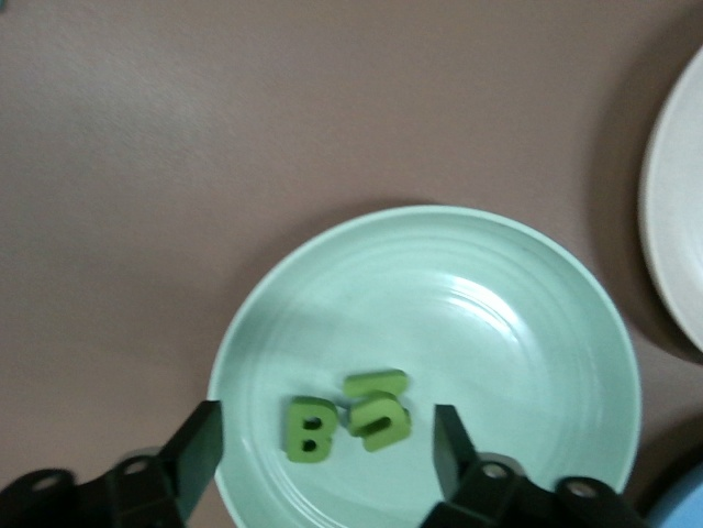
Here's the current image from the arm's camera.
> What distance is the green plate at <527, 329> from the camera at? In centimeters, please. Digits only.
21
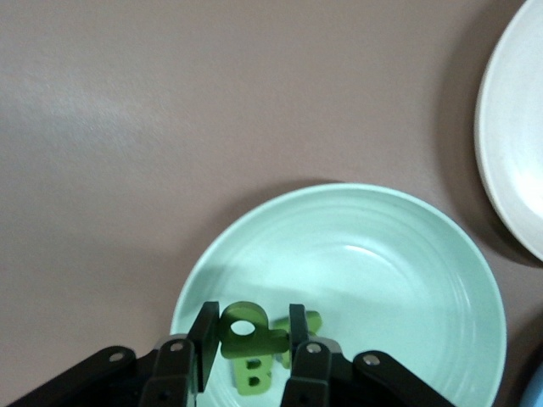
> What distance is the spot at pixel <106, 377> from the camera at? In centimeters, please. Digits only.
10
